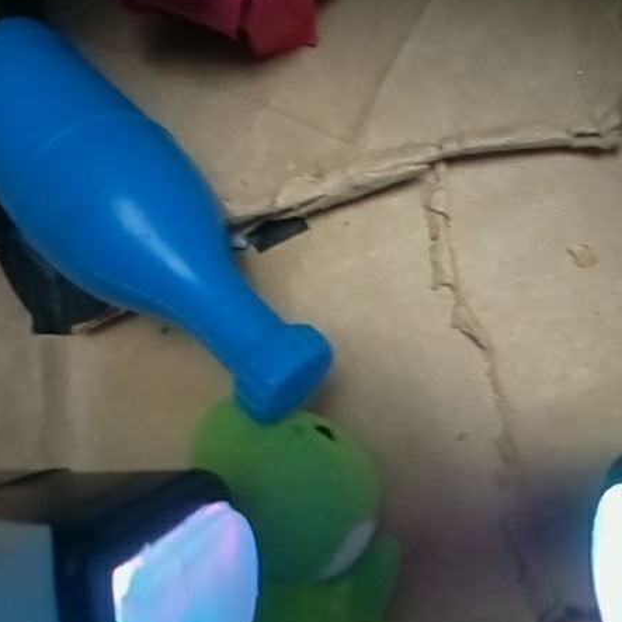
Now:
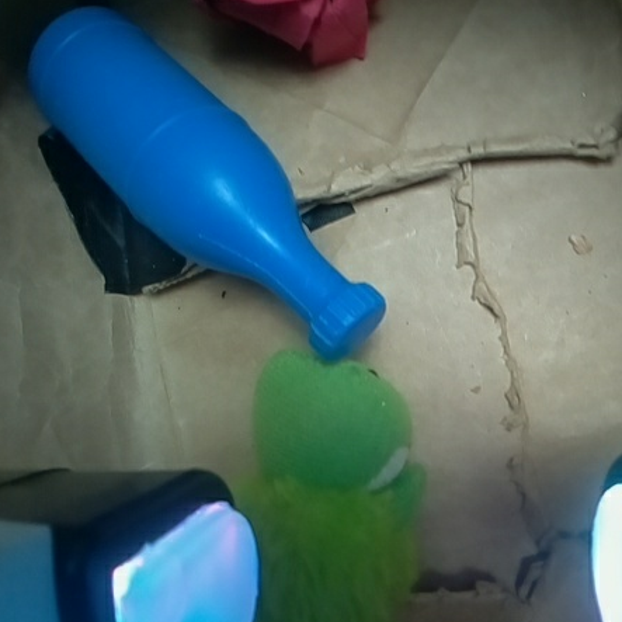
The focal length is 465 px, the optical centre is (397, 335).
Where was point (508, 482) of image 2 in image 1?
[504, 548]
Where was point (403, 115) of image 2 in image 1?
[363, 109]
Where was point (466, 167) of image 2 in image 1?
[439, 168]
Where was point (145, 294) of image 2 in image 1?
[77, 333]
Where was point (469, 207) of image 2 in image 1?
[444, 215]
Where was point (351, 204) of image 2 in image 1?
[304, 219]
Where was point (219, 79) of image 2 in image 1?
[152, 80]
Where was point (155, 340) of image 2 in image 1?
[90, 386]
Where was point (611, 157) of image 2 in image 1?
[616, 147]
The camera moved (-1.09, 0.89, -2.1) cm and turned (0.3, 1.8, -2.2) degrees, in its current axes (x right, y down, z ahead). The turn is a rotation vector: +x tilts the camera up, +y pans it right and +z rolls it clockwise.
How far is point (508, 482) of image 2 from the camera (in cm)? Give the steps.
In image 1: (504, 548)
Lens distortion: small
Corrected for the turn = (504, 548) rotated by (-0.3, -1.8, 2.2) degrees = (481, 553)
Shift in y = 553 - 482 = 71 px
Pixels from centre = 553 - 335 = 218 px
Depth = (focal length · move down - pixels from centre · move ahead) / shift = (465 · 0.89 - 218 · (-2.1)) / 71 = (413.85 - (-457.8)) / 71 = 871.65 / 71 = 12.3 cm
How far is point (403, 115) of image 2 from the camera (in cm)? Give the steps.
In image 1: (363, 109)
Lens distortion: small
Corrected for the turn = (363, 109) rotated by (-0.3, -1.8, 2.2) degrees = (357, 110)
Shift in x = 357 - 403 = -46 px
Pixels from centre = 357 - 397 = -40 px
Depth = (focal length · move right - pixels from centre · move ahead) / shift = (465 · (-1.09) - (-40) · (-2.1)) / (-46) = (-506.85 - 84) / (-46) = -590.85 / (-46) = 12.8 cm
